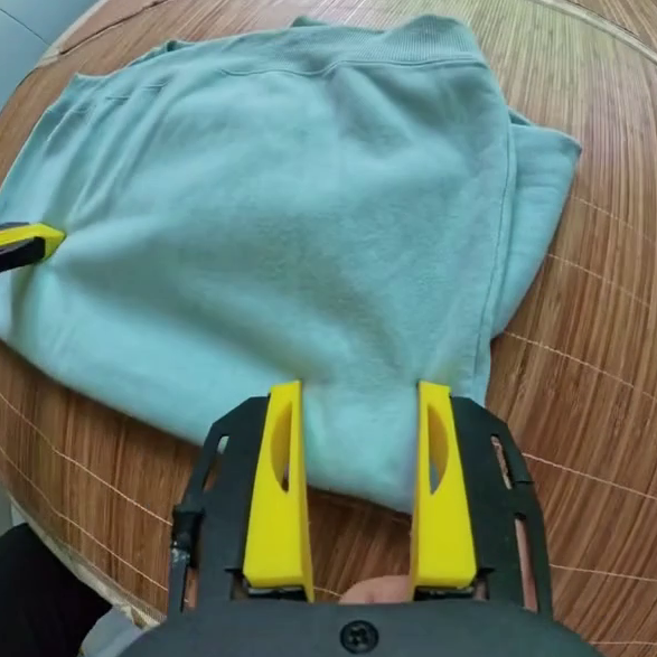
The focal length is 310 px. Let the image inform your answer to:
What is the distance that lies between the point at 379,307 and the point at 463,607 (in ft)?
0.447

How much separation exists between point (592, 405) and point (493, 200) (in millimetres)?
142

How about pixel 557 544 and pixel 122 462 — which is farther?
pixel 122 462

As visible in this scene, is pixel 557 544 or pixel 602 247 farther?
pixel 602 247

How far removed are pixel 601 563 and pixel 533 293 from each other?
0.679 ft

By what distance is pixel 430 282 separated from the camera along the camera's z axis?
0.159 meters

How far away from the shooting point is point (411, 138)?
179 millimetres

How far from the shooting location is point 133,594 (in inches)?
7.40

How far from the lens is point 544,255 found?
0.157 metres

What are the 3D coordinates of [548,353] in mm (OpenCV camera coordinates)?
(135, 9, 162)

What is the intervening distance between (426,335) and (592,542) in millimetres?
193

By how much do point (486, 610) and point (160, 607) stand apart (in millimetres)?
301

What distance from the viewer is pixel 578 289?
16.4 cm

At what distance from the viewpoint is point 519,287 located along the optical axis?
0.498 feet

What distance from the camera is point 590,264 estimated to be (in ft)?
0.537

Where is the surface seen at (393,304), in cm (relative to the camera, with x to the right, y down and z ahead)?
(3.3, -1.3, 15.8)

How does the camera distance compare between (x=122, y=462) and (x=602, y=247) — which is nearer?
(x=602, y=247)

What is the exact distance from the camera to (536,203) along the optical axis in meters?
0.160

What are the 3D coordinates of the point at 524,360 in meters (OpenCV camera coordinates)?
(0.119, 0.015, 0.166)

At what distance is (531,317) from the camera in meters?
0.169

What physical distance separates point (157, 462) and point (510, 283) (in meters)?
0.264
